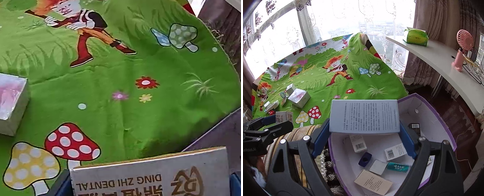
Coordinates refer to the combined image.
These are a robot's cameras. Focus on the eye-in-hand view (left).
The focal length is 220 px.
Question: What's the depth of the spot at (129, 116) in this frame (meters)?
Answer: 0.285

Question: What's the straight distance from the spot at (149, 94) over to the cartoon sheet at (91, 87) (meters)?
Answer: 0.083

Question: Work out how far the spot at (20, 91) is from the spot at (129, 116). [meters]
Answer: 0.139

Question: Range to the cartoon sheet at (91, 87) (meters)?
Answer: 0.310

Question: Let me know the depth of the spot at (149, 94). [meters]
Answer: 0.312

